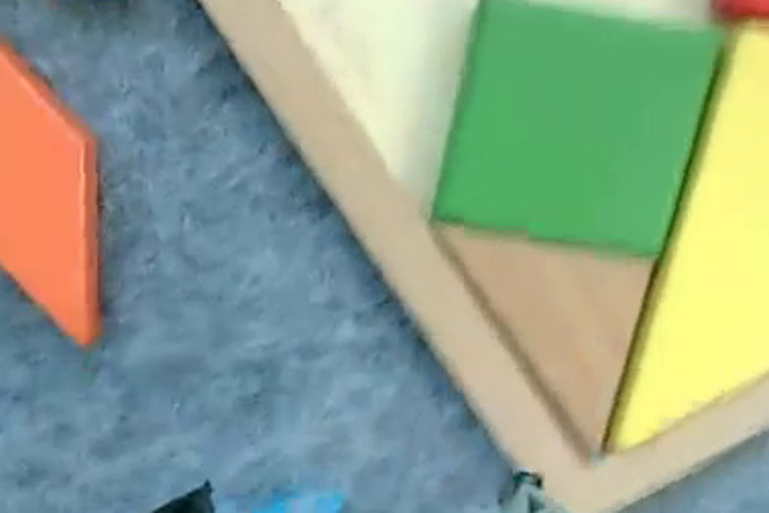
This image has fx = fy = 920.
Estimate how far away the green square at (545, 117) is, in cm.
13.4
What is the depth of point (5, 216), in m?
0.149
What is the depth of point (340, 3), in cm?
14.4
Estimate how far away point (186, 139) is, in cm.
15.2
